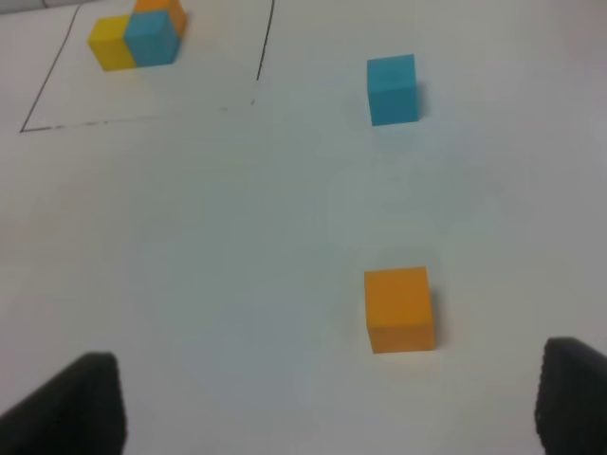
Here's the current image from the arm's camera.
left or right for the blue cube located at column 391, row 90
Right.
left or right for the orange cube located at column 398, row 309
Right.
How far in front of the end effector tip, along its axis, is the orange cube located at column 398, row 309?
20.9 cm.
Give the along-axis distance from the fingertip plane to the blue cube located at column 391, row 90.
37.9 cm.
